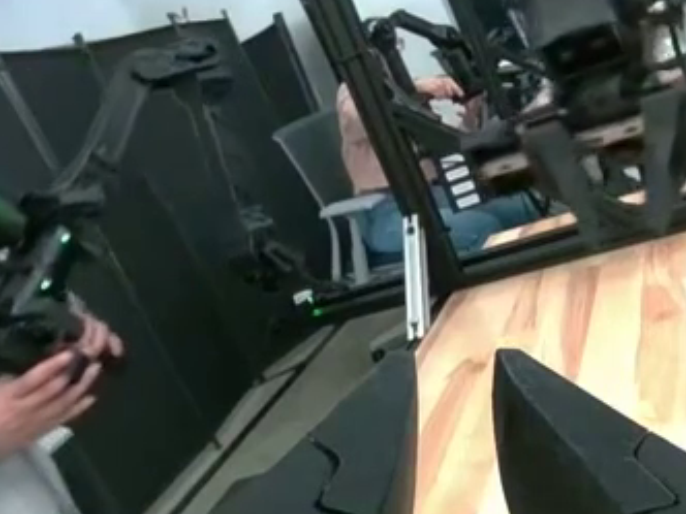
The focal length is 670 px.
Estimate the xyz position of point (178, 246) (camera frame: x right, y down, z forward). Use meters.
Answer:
(-0.725, -0.044, 3.091)

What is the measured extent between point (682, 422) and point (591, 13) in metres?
0.252

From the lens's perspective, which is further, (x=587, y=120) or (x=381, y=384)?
(x=587, y=120)

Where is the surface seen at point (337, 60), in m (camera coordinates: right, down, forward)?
(-0.004, -0.218, 0.758)

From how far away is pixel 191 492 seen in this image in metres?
2.764

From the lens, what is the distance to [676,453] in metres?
0.067

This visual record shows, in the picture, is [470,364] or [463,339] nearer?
[470,364]

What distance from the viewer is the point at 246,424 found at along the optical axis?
122.58 inches

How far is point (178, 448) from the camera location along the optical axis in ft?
9.242

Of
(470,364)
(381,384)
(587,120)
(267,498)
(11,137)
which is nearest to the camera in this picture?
(267,498)

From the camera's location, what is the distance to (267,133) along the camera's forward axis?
11.754ft

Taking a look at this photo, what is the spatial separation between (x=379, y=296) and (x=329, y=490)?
0.818m

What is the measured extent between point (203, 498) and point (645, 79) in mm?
2580

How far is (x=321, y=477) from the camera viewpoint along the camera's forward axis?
0.214ft

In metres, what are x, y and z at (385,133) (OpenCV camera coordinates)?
(0.050, -0.141, 0.769)

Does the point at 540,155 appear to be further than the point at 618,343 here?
No

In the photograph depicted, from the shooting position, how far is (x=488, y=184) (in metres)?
0.427

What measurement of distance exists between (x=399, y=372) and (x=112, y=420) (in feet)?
8.892

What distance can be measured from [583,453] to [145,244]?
298.7 centimetres

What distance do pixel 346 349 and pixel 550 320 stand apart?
114.06 inches

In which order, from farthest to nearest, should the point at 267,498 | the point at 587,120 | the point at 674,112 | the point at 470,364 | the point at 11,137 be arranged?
the point at 11,137 → the point at 470,364 → the point at 587,120 → the point at 674,112 → the point at 267,498

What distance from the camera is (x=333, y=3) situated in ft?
2.422

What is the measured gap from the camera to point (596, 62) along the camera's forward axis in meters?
0.369
